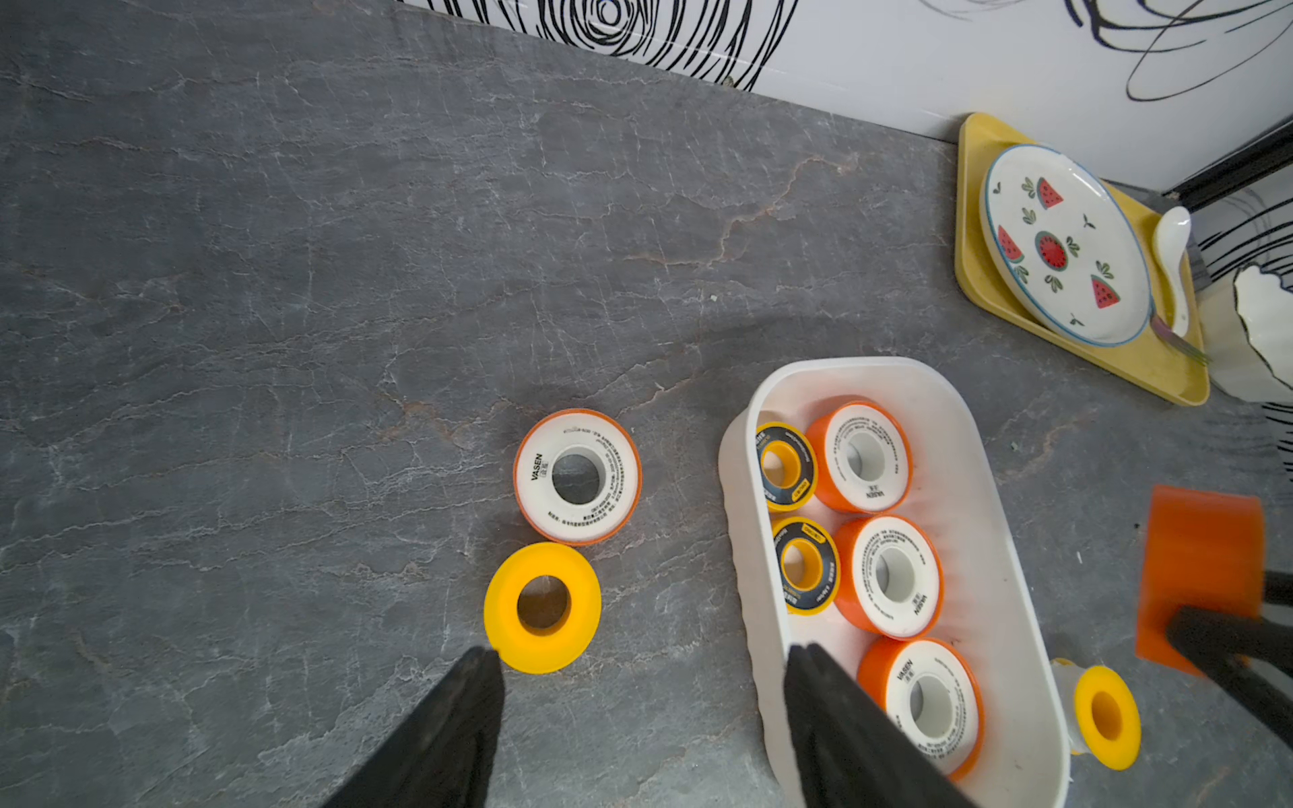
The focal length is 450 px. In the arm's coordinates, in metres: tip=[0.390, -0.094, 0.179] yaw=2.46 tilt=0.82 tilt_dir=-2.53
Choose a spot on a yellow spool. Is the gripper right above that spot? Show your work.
Yellow spool: at (542, 608)
Going straight down, the gripper lands at: (554, 601)
Error right in the image ≈ -0.007 m
Error up in the image ≈ -0.003 m
Image right, in the arm's axes = (cos(yaw), sin(yaw)) = (cos(2.46), sin(2.46)) = (-0.777, 0.630)
Image up, in the arm's axes = (-sin(yaw), cos(yaw)) = (-0.630, -0.777)
Move = error right * image right + error up * image up = -0.007 * (-0.777, 0.630) + (-0.003) * (-0.630, -0.777) = (0.007, -0.002) m
Goal = tip + move = (0.390, -0.094) + (0.007, -0.002) = (0.397, -0.096) m
Length of the move = sqrt(0.007^2 + (-0.002)^2) = 0.007 m
Lined up (within 0.02 m)? 0.007 < 0.02, so yes
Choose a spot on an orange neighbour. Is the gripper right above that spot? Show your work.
Orange neighbour: at (578, 476)
Going straight down, the gripper lands at: (554, 601)
Error right in the image ≈ 0.010 m
Error up in the image ≈ 0.066 m
Image right, in the arm's axes = (cos(yaw), sin(yaw)) = (cos(2.46), sin(2.46)) = (-0.777, 0.630)
Image up, in the arm's axes = (-sin(yaw), cos(yaw)) = (-0.630, -0.777)
Move = error right * image right + error up * image up = 0.010 * (-0.777, 0.630) + 0.066 * (-0.630, -0.777) = (-0.049, -0.045) m
Goal = tip + move = (0.390, -0.094) + (-0.049, -0.045) = (0.341, -0.139) m
Length of the move = sqrt((-0.049)^2 + (-0.045)^2) = 0.067 m
Lined up (within 0.02 m)? 0.067 >= 0.02, so no
